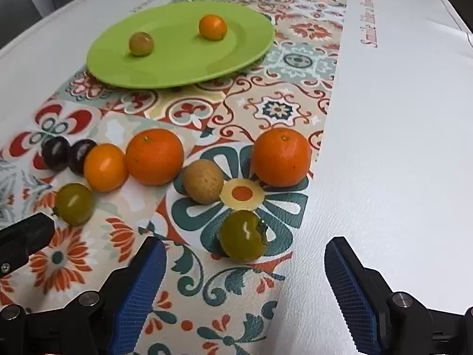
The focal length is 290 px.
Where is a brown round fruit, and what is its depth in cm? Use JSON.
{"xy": [203, 176], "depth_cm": 17.6}
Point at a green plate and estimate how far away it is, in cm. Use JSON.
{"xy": [182, 58], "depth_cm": 29.6}
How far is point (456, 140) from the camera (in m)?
0.23
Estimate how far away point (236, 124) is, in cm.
23.7
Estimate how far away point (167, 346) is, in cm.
13.0
